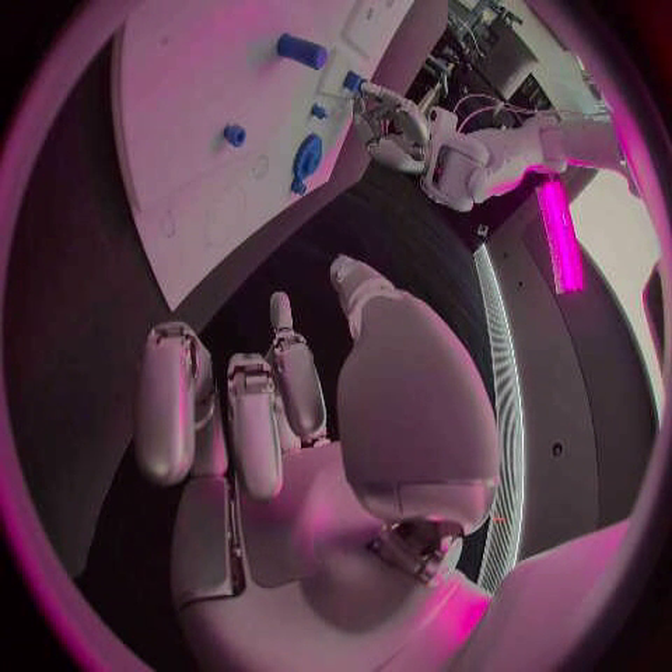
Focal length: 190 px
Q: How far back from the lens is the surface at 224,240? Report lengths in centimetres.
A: 19.9 centimetres.
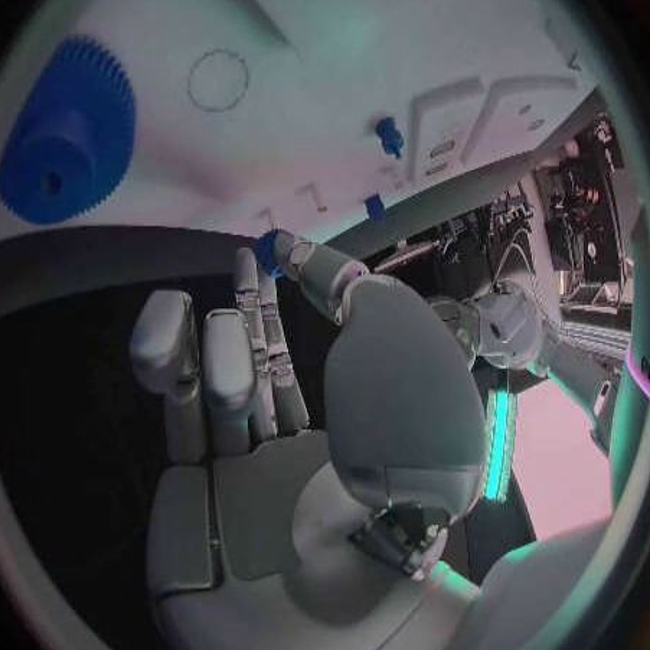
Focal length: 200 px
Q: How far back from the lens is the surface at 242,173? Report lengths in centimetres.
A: 9.7 centimetres.
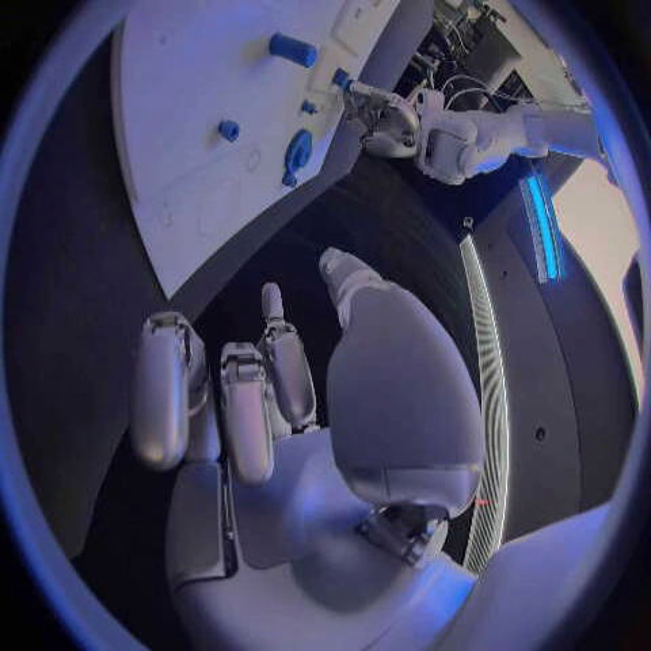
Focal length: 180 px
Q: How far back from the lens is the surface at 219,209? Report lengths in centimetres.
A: 17.7 centimetres.
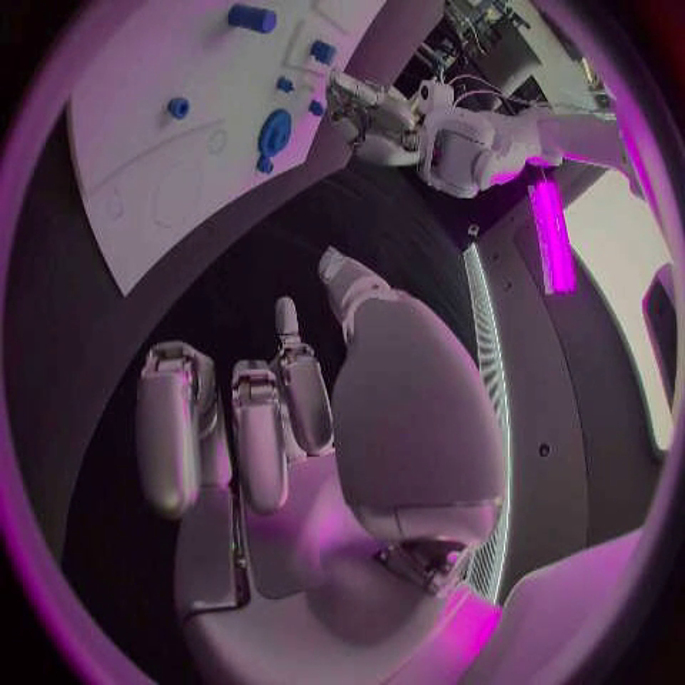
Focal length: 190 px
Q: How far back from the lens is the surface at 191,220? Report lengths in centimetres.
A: 18.1 centimetres.
